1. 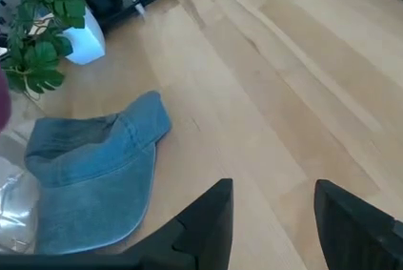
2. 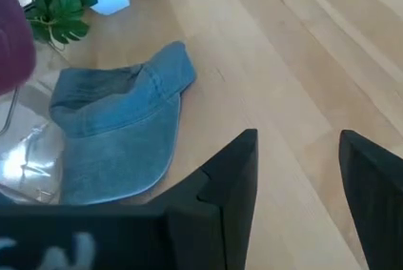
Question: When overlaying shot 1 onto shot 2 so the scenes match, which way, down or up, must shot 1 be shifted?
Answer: Up.

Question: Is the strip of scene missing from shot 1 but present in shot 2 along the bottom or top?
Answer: Bottom.

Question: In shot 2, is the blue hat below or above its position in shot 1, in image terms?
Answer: Above.

